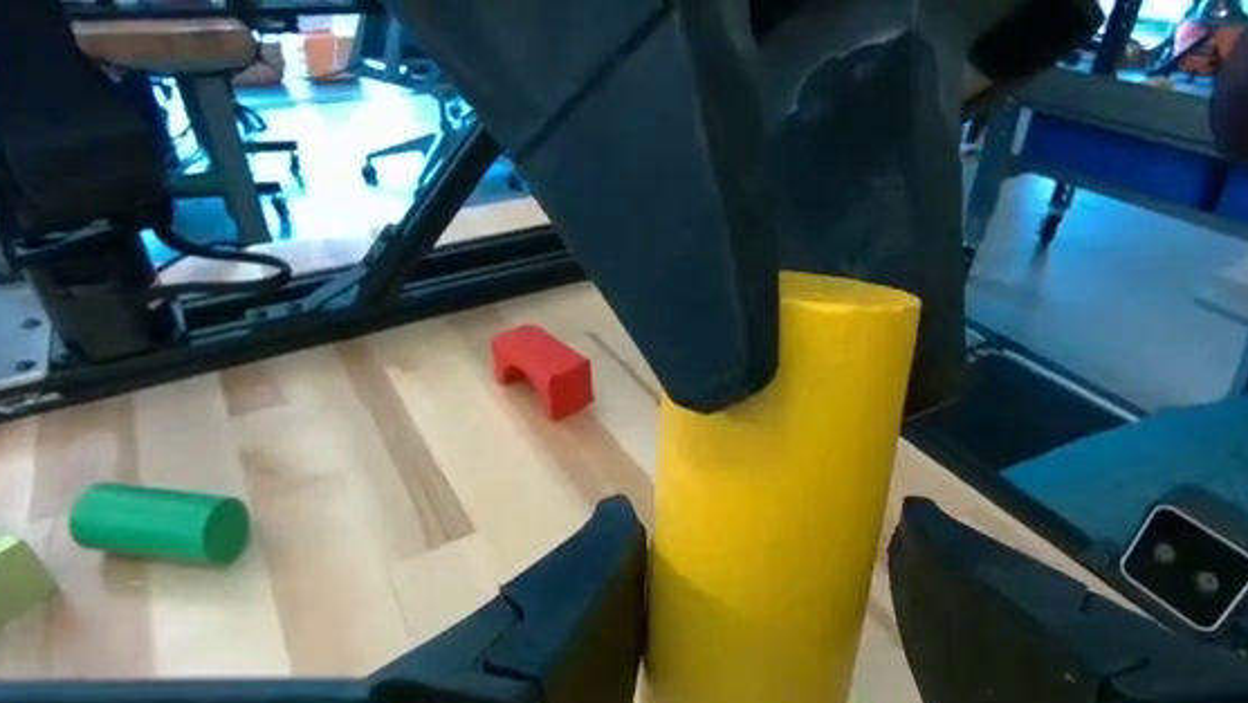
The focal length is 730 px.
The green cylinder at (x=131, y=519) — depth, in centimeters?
30.5 cm
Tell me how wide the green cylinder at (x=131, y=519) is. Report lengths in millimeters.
29 mm
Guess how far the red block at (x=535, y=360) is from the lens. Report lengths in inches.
16.2 in
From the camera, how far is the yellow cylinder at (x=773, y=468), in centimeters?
8.1 cm
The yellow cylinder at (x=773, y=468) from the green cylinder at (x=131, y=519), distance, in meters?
0.338 m
